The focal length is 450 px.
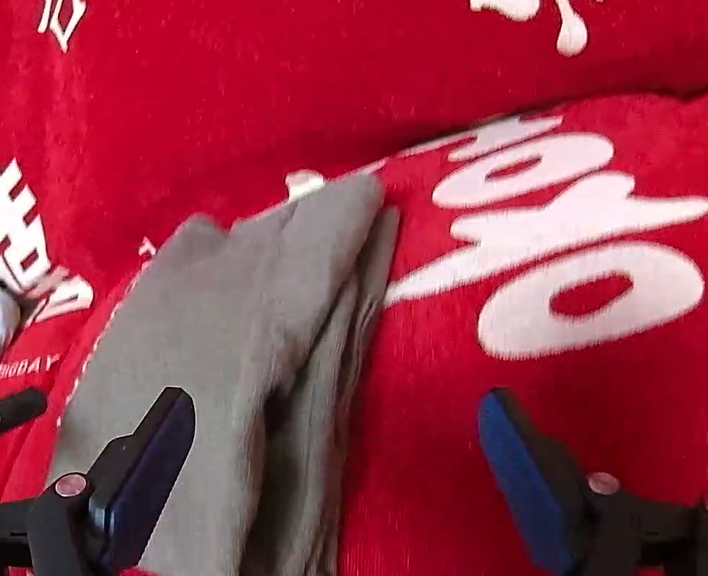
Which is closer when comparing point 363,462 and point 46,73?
point 363,462

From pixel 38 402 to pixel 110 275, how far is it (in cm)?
43.7

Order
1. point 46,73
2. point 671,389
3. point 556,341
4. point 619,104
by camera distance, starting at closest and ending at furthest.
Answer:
point 671,389
point 556,341
point 619,104
point 46,73

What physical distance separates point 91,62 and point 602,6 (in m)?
0.50

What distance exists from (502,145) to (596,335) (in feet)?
0.67

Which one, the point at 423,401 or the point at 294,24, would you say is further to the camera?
the point at 294,24

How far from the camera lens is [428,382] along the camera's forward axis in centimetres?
21.6

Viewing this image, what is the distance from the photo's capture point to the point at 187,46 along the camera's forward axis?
34.9cm

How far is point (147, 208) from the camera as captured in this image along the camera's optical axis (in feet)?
1.57

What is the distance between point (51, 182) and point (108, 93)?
0.22 metres

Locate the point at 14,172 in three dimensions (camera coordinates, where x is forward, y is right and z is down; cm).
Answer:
(54.4, -54.3, -18.3)

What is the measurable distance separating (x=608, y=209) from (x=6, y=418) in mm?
372

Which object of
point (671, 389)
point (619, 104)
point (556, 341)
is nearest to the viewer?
point (671, 389)

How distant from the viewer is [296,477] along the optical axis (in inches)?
7.22

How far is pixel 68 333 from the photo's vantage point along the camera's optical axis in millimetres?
591

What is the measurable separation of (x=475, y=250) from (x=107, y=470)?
0.772ft

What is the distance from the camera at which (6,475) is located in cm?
41.0

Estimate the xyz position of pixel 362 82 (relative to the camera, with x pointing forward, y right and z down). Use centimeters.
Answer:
(33.6, 0.8, -16.6)

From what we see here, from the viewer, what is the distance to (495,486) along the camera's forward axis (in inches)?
6.49

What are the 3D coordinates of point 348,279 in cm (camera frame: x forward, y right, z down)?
(25.8, -0.3, -0.5)

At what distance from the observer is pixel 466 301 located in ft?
0.79

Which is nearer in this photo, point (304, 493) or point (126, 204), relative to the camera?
point (304, 493)

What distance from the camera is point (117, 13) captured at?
0.35m
